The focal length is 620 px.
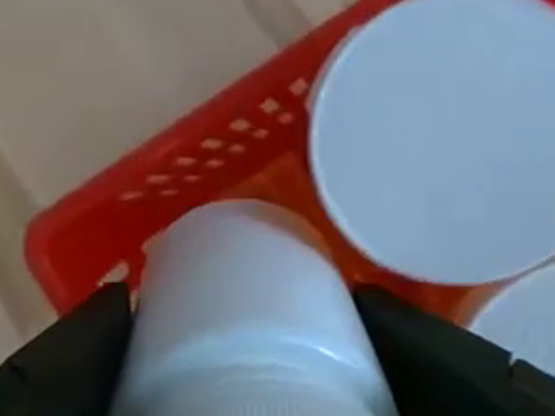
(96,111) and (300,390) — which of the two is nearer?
(300,390)

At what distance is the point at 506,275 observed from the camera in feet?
0.323

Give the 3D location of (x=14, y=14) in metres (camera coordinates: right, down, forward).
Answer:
(-0.075, -0.056, 0.167)

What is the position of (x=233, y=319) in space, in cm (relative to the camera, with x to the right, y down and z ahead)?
(-0.6, 1.4, 7.7)

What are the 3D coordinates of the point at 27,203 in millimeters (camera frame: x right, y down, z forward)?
(-75, -1, 178)

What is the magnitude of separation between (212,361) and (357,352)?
0.061 feet

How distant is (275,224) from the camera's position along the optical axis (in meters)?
0.105

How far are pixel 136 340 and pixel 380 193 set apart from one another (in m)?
0.043

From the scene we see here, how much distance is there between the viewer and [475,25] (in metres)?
0.097

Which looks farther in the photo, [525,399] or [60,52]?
[60,52]

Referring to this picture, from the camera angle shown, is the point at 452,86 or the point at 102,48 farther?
the point at 102,48

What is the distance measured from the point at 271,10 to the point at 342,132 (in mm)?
78

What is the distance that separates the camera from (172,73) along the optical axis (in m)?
0.168

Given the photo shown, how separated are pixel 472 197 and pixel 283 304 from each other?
35 mm

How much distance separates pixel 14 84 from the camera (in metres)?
0.171

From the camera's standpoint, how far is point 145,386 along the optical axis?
2.91 inches

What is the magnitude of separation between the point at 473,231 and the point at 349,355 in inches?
1.24

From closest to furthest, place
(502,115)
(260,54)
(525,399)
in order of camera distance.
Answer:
1. (525,399)
2. (502,115)
3. (260,54)

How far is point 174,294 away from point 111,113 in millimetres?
98

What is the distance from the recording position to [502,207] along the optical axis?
0.097 m

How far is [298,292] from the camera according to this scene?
0.086m

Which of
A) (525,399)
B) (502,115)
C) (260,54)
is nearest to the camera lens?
(525,399)

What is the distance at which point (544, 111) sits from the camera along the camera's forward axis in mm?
97
